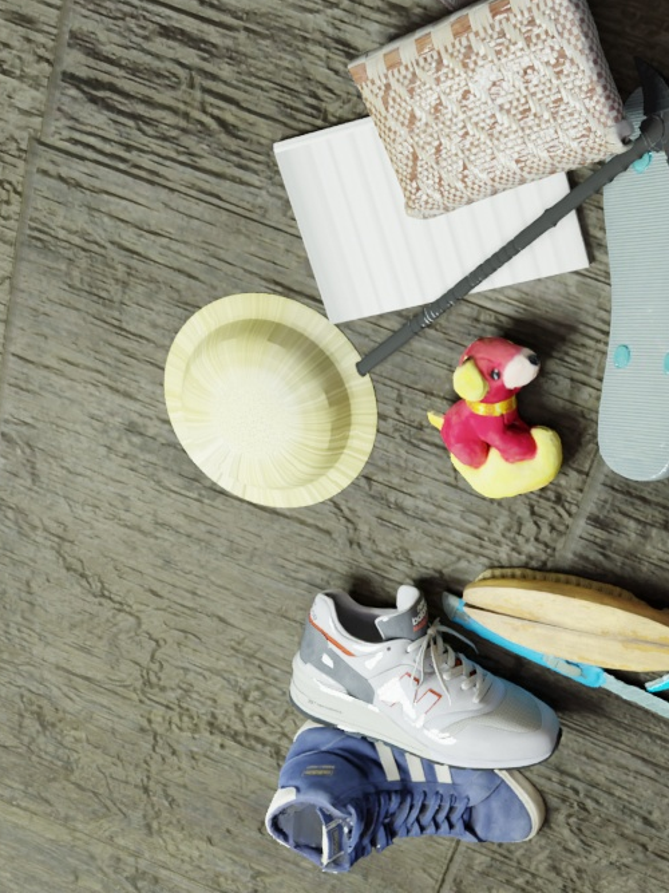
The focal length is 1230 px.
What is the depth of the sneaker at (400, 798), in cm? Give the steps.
Edges: (280, 769), (537, 833)
Actual span across the line of sight ≈ 22.5 cm
Apparent span = √((537 − 280)² + (833 − 769)²) = 265 px
Depth = focal length × actual span ÷ apparent span = 1230 × 22.5 ÷ 265 = 104.4 cm
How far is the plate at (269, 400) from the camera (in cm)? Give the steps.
Edges: (266, 292), (266, 507)
Actual span across the line of sight ≈ 17.2 cm
Apparent span = 507 − 292 = 215 px
Depth = focal length × actual span ÷ apparent span = 1230 × 17.2 ÷ 215 = 98.4 cm
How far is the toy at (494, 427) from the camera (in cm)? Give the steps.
Edges: (494, 336), (494, 499)
Actual span across the line of sight ≈ 12.3 cm
Apparent span = 499 − 336 = 163 px
Depth = focal length × actual span ÷ apparent span = 1230 × 12.3 ÷ 163 = 92.8 cm
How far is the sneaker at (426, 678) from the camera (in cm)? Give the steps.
Edges: (302, 633), (559, 724)
Actual span across the line of sight ≈ 22.3 cm
Apparent span = √((559 − 302)² + (724 − 633)²) = 273 px
Depth = focal length × actual span ÷ apparent span = 1230 × 22.3 ÷ 273 = 100.5 cm
